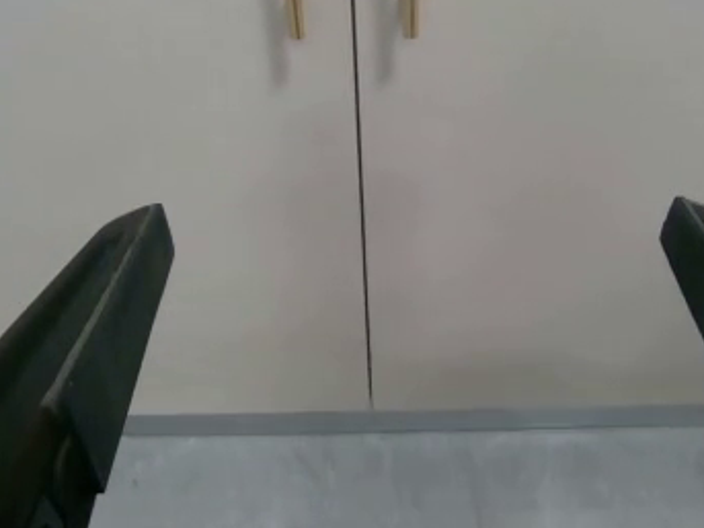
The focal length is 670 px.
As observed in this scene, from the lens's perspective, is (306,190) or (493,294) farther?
(493,294)

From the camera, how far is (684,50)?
49.6 cm

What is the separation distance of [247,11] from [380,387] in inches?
17.09

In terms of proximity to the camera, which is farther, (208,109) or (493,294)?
(493,294)

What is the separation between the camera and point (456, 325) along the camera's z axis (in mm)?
689

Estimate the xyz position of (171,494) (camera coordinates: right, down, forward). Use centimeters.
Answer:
(-22.4, 28.5, 82.7)

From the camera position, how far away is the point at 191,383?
746 millimetres

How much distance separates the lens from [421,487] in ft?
2.677

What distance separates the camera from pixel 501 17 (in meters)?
0.485

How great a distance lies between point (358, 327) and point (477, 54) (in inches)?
12.15

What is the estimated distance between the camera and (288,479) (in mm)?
835

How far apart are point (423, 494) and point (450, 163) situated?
1.442 feet

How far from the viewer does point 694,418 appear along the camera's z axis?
0.847m

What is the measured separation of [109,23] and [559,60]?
0.341 m

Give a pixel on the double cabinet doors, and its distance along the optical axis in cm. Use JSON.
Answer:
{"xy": [356, 142], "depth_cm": 55.4}

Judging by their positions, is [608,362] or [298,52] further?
[608,362]

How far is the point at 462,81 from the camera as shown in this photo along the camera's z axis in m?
0.518

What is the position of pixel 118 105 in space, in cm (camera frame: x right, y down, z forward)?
(-18.8, -12.7, 53.6)
